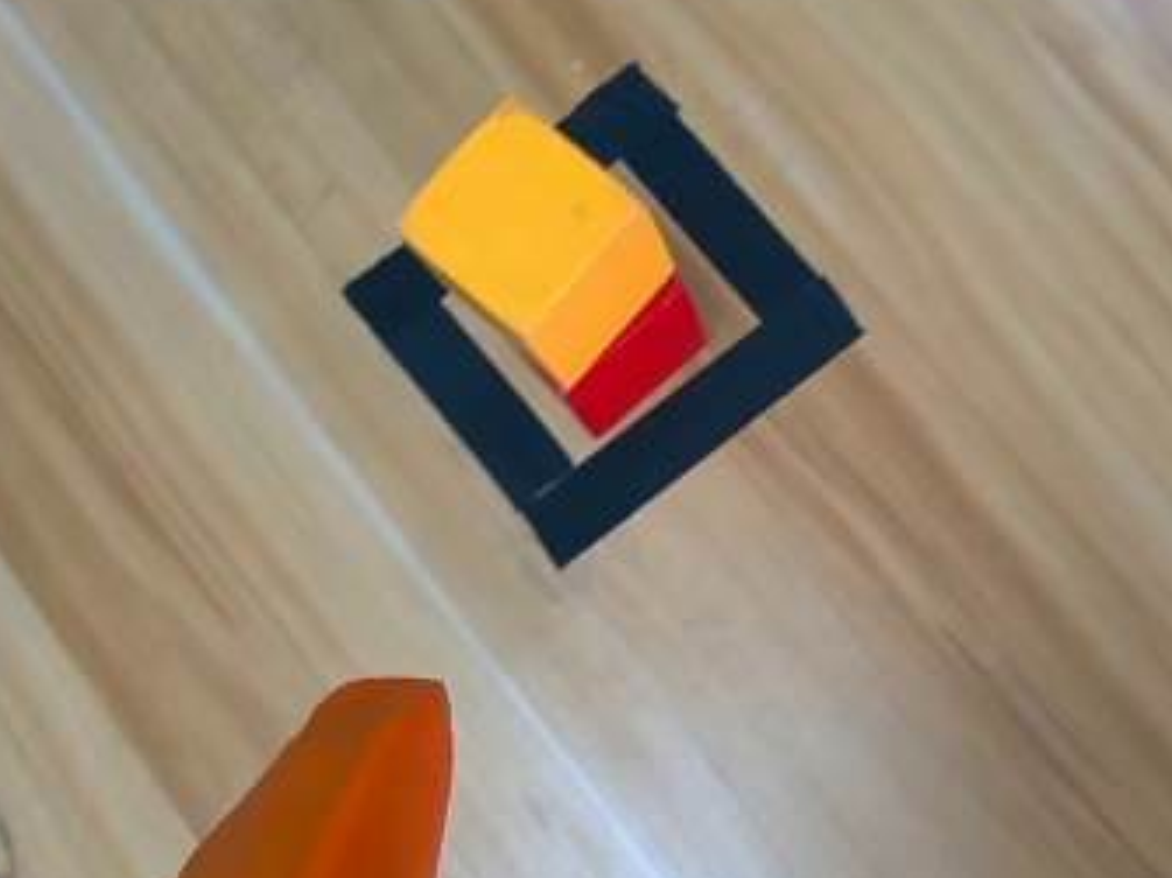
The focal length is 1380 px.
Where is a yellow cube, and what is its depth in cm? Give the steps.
Location: (526, 225)
Endpoints: (452, 155), (628, 321)
Span in the image = sqrt((628 - 452)^2 + (321 - 155)^2) = 242 px
True span: about 5.1 cm
Distance = focal length * true span / span in the image = 1380 * 5.1 / 242 = 29.1 cm
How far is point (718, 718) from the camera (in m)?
0.35
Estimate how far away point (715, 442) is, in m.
0.36
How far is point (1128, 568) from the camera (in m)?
0.35
